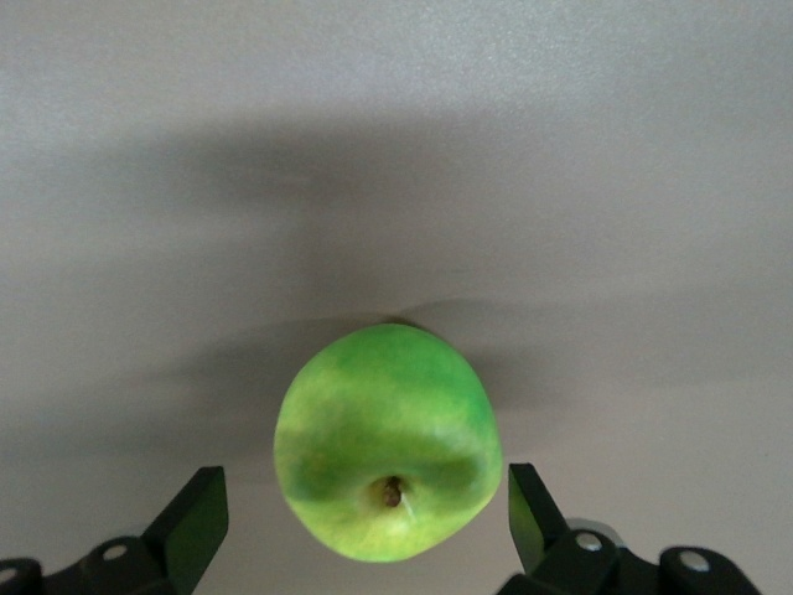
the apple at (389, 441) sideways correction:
right 0.8 cm
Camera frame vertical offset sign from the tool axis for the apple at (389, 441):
up
